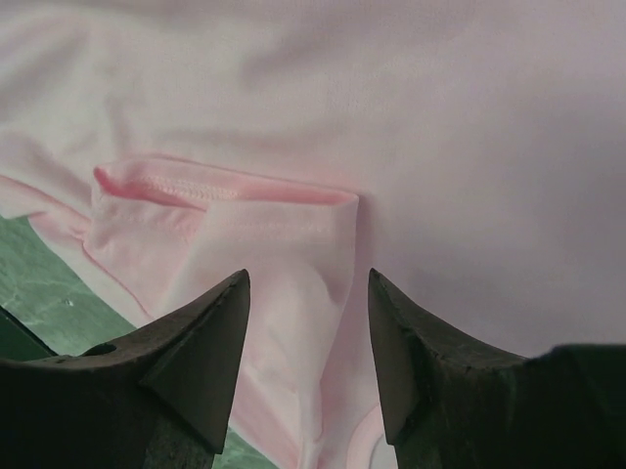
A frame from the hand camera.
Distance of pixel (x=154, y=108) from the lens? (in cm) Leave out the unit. 18.4
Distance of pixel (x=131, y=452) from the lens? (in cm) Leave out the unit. 6.5
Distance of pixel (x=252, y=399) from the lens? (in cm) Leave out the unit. 25.0
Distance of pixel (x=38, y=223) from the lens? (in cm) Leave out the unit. 25.3
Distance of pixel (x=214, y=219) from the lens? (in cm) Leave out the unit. 18.7
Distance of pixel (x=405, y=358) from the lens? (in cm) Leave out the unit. 8.1
